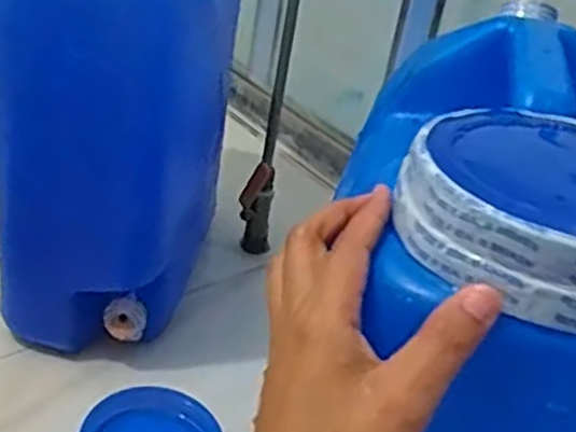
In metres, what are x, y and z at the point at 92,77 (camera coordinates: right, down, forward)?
(-0.160, -0.113, 0.607)

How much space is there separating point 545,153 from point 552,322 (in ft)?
0.261

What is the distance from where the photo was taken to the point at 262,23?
1125 millimetres

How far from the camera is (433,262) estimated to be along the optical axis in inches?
12.74

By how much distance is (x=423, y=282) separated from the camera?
0.328 meters

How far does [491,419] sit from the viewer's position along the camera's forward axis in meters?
0.333

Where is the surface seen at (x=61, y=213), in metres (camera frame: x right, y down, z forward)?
(-0.205, -0.002, 0.675)

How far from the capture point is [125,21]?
57.8 centimetres

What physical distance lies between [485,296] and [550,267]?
2.5 centimetres

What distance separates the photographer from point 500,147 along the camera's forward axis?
34.8 cm

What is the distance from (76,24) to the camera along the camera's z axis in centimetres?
57.3

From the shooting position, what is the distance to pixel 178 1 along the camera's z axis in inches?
23.14

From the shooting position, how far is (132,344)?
760mm

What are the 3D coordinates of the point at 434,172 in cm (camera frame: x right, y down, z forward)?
(5.7, -1.8, 32.4)

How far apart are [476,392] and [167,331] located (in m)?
0.522
